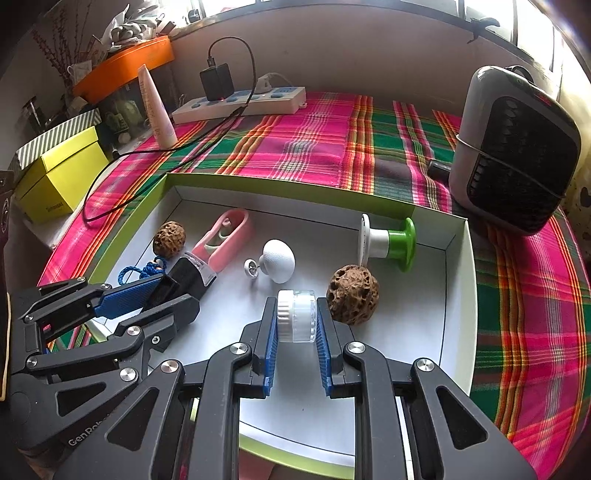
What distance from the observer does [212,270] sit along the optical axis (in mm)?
141

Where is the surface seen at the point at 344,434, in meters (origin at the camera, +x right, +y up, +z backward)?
(0.026, -0.097, -0.086)

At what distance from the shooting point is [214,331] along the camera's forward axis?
127mm

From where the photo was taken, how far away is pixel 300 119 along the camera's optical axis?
11.01 inches

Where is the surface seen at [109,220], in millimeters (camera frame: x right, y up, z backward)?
(-227, 34, -211)

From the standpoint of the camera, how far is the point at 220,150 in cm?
25.1

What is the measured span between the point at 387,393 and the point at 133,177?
36.4cm

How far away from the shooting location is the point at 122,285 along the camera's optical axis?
11.1 centimetres

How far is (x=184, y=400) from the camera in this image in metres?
0.060

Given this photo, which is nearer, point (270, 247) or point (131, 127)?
point (270, 247)

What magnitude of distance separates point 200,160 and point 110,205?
0.143 metres

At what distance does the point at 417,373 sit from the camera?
6.1cm

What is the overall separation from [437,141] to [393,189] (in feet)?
0.462

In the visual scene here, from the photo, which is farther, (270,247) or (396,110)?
(396,110)

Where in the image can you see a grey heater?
(517, 155)

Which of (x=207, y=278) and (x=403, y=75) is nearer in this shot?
(x=207, y=278)

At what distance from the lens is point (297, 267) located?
146 millimetres

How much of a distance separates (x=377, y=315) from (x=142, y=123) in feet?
1.882

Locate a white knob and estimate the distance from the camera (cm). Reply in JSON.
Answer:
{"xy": [277, 260], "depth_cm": 12.6}

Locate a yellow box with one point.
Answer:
[59,173]

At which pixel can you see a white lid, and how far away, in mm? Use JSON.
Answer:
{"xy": [297, 315], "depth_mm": 101}
